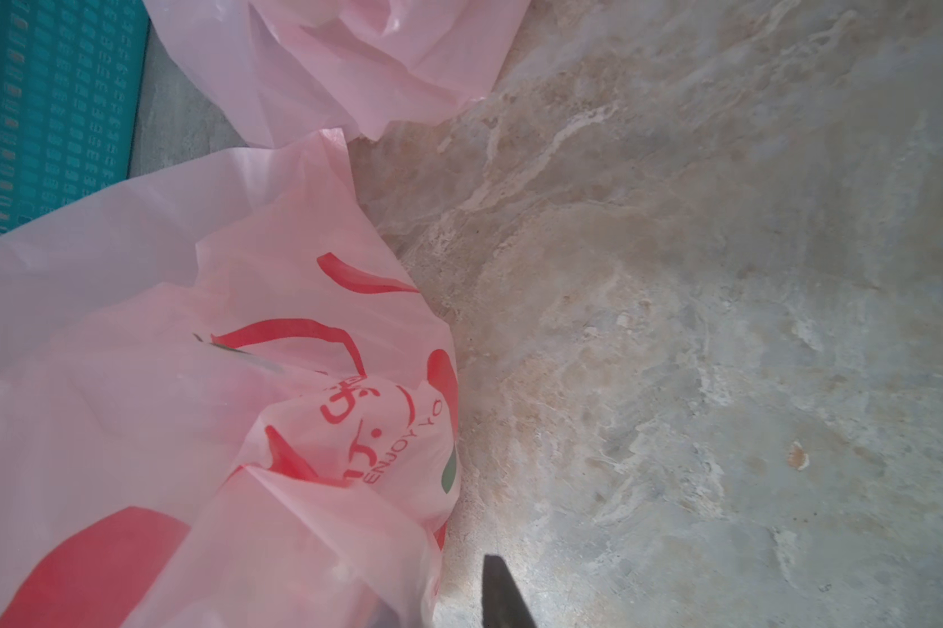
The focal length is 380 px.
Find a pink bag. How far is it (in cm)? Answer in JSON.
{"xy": [300, 66], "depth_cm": 17.6}
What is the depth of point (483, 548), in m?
0.234
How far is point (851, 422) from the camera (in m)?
0.166
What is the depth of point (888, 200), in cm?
16.1
